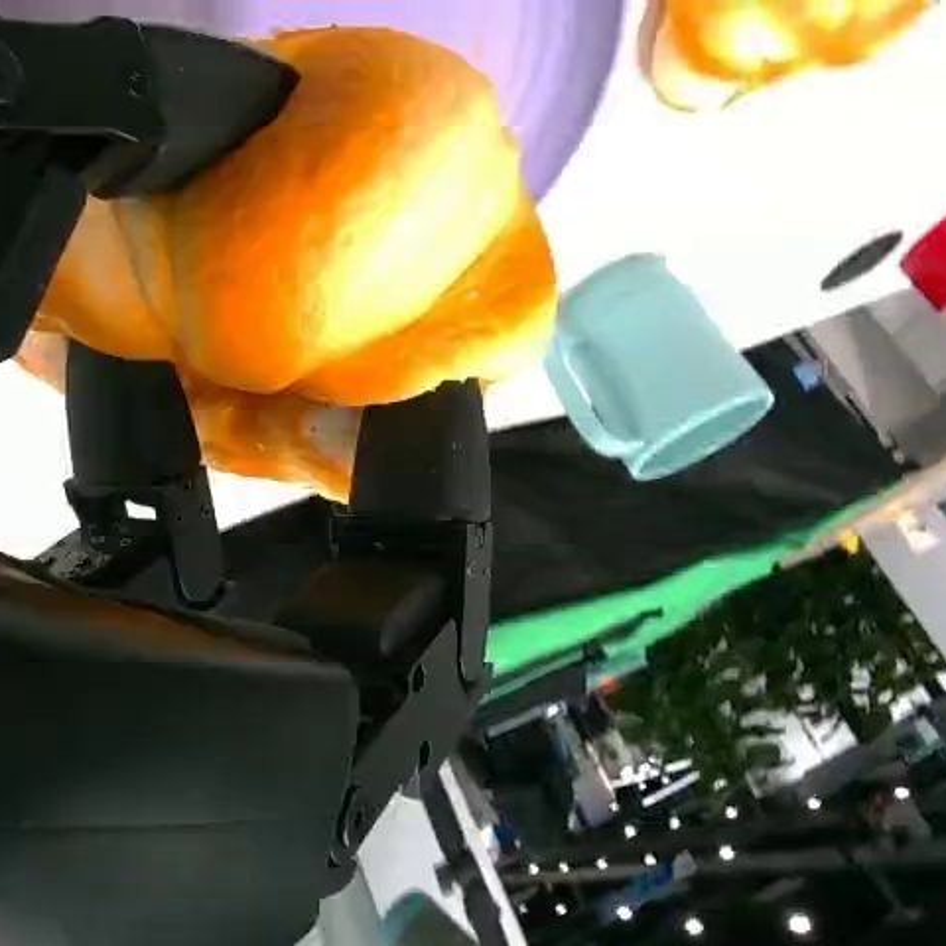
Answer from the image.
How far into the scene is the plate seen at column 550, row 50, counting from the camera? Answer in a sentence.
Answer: The range from the camera to the plate seen at column 550, row 50 is 9.1 inches.
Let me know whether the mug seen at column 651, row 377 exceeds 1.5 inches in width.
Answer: yes
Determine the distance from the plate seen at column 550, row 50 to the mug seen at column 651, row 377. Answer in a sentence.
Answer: A string stretched from the plate seen at column 550, row 50 to the mug seen at column 651, row 377 would measure 7.0 inches.
